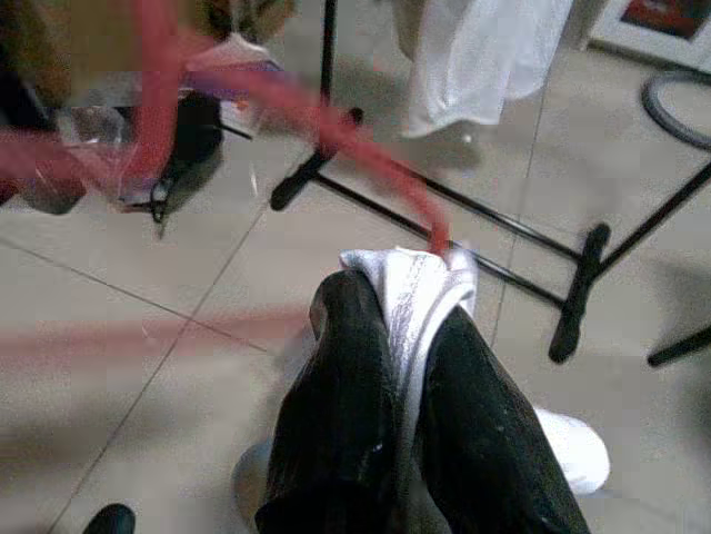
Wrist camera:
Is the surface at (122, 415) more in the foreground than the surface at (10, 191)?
Yes.

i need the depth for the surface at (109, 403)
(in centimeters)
73.4 centimeters.

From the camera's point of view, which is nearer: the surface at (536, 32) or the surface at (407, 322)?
The surface at (407, 322).

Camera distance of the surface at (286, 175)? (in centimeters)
100.6 centimeters.

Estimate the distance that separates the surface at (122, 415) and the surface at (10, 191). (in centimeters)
55.6 centimeters.

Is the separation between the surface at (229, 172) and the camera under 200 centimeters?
Yes.

